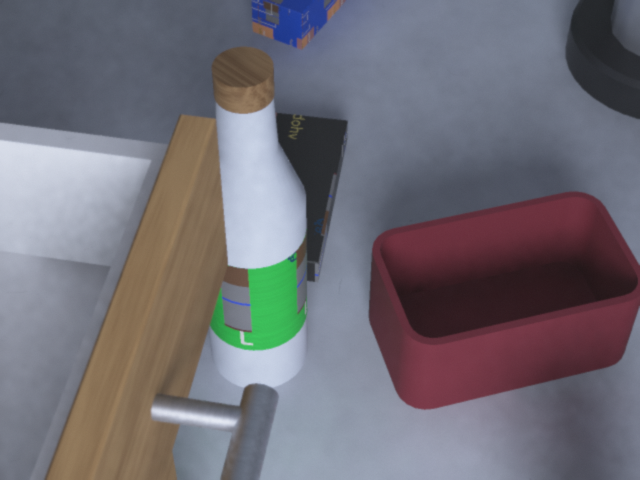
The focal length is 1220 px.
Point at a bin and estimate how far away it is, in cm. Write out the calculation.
Position in the image: (500, 287)
Edge pixels: (484, 209), (526, 386)
Size in the image = √((526 − 484)² + (386 − 209)²) = 182 px
True size ≈ 11.1 cm
Depth = focal length × true size ÷ size in the image = 1220 × 11.1 ÷ 182 = 74.4 cm
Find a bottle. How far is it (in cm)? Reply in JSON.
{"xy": [257, 230], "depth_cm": 63.5}
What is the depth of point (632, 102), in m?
0.886
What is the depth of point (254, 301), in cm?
67.6
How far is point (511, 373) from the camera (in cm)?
72.7
